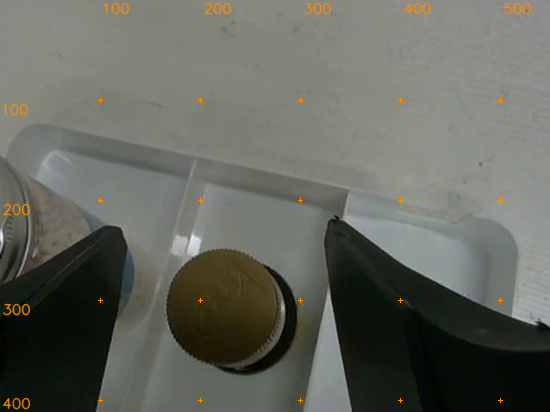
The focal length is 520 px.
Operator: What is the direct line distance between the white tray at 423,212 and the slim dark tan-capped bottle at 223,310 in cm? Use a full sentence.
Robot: The straight-line distance between the white tray at 423,212 and the slim dark tan-capped bottle at 223,310 is 18.1 cm.
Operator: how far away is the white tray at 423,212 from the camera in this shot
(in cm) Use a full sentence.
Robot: In camera coordinates, the white tray at 423,212 has a depth of 28.3 cm.
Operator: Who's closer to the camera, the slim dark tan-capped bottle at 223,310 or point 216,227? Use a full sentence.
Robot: Between the slim dark tan-capped bottle at 223,310 and point 216,227, the one more in the foreground is the slim dark tan-capped bottle at 223,310.
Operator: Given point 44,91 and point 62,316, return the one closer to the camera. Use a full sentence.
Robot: Comparing point 44,91 with point 62,316, the nearer to the camera is point 62,316.
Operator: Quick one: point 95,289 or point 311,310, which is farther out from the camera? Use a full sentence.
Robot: Of the two, point 311,310 and point 95,289, the farther is point 311,310.
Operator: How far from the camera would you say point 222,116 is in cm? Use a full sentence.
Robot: The estimated depth of point 222,116 from the camera is 30.5 cm.
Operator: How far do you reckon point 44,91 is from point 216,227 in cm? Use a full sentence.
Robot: The estimated distance from point 216,227 to point 44,91 is 14.4 cm.
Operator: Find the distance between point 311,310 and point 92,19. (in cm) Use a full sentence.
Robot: The distance separating point 311,310 and point 92,19 is roughly 23.1 cm.
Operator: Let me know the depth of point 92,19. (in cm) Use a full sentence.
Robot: From the look of it, point 92,19 is 32.6 cm from the camera.
